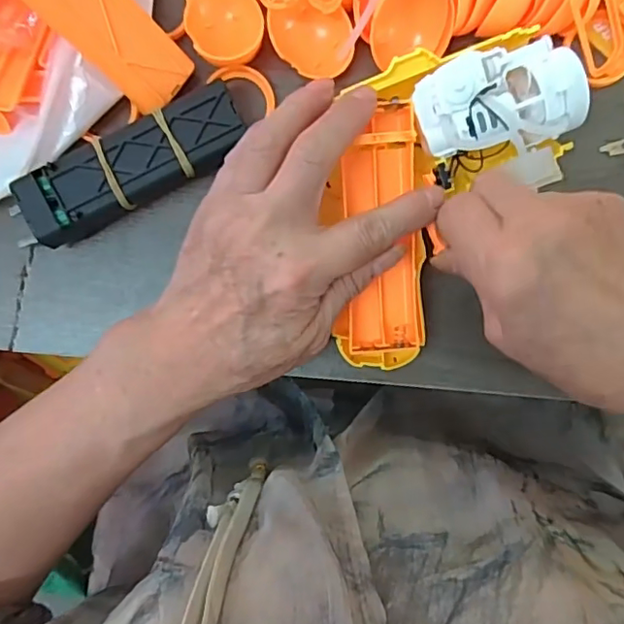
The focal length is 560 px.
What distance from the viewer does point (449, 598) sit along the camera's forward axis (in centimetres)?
18.2

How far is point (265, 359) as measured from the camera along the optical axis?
0.233 metres

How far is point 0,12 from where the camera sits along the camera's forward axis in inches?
10.71

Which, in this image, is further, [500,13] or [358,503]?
[500,13]

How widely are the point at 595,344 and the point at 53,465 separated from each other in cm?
22.1

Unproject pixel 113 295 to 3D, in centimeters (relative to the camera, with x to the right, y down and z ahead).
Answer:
(-10.0, -0.7, 28.4)

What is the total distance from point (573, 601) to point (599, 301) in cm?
10.0

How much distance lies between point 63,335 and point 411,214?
0.602 ft

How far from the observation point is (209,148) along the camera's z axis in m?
0.267

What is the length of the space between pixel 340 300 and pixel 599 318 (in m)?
0.101

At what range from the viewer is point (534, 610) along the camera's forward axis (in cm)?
16.7

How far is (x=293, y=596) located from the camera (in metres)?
0.175

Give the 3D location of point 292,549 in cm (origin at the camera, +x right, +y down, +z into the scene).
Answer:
(-0.7, 8.4, 19.1)

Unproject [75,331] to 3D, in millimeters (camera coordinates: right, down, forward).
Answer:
(-120, 11, 288)

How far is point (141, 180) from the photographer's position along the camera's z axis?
266 mm

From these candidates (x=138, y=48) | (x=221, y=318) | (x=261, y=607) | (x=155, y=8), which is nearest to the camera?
(x=261, y=607)

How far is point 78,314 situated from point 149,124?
3.95 inches

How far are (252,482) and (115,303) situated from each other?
113mm

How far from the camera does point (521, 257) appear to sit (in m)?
0.197

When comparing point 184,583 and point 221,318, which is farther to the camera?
point 221,318

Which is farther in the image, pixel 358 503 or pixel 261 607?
pixel 358 503

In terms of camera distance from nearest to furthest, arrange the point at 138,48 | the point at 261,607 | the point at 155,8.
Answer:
the point at 261,607
the point at 138,48
the point at 155,8

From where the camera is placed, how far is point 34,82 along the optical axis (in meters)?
0.274
